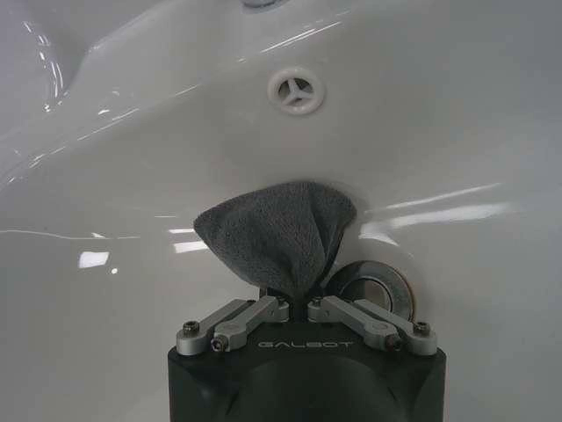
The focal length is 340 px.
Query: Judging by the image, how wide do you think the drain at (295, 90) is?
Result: 3.0cm
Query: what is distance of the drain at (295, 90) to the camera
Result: 17.9cm
